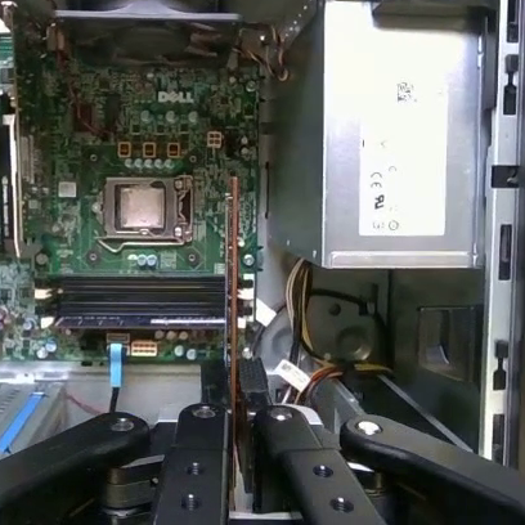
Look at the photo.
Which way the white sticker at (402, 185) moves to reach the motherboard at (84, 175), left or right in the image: left.
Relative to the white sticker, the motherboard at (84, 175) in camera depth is farther.
